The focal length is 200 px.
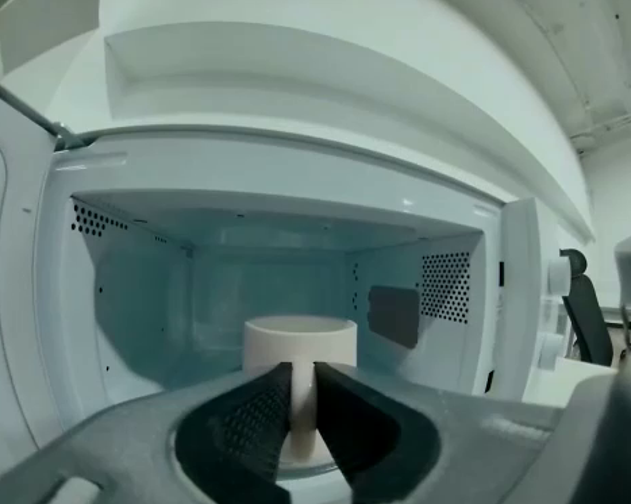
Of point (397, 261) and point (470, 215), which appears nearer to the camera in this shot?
point (470, 215)

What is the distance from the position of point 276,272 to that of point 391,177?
0.898 ft

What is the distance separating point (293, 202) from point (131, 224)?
139mm

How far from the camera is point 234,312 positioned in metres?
0.326

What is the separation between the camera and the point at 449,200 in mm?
135

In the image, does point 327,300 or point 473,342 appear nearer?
point 473,342

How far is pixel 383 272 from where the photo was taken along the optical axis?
0.285 m

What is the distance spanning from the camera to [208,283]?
31.9 centimetres

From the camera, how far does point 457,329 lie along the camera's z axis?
16.2 centimetres

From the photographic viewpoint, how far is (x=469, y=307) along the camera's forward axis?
15.4cm

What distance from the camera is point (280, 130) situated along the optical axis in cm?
9.6

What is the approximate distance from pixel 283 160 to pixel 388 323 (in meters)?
0.245

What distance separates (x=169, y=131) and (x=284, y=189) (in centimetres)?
6.8

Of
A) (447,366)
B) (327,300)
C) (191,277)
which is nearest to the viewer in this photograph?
(447,366)

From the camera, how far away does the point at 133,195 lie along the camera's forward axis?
0.081 m

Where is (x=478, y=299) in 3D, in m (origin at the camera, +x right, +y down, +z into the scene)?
(0.140, 0.038, 0.147)

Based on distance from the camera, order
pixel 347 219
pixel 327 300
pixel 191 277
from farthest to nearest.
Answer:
pixel 327 300 → pixel 191 277 → pixel 347 219

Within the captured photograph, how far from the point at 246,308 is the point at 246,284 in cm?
4.3

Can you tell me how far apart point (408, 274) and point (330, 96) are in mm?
562

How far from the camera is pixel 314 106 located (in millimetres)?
501

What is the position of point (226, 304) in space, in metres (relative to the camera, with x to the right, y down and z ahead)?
(-0.153, 0.090, 0.324)

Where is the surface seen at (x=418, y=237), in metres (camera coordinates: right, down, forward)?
(0.109, -0.017, 0.204)

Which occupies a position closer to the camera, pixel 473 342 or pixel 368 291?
pixel 473 342
